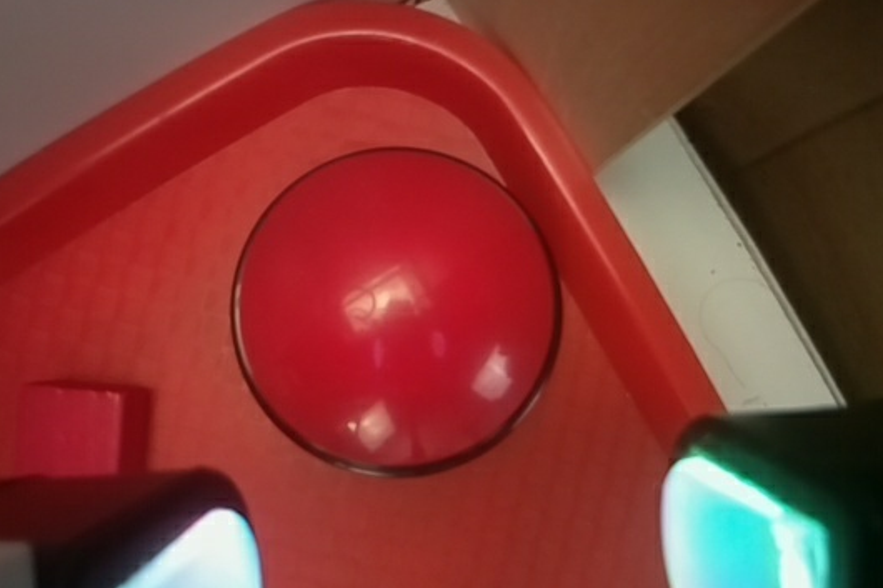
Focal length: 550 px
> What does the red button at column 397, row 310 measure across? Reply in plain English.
I'd put it at 0.073 metres.
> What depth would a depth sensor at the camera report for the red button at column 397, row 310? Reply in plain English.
Approximately 0.117 metres.
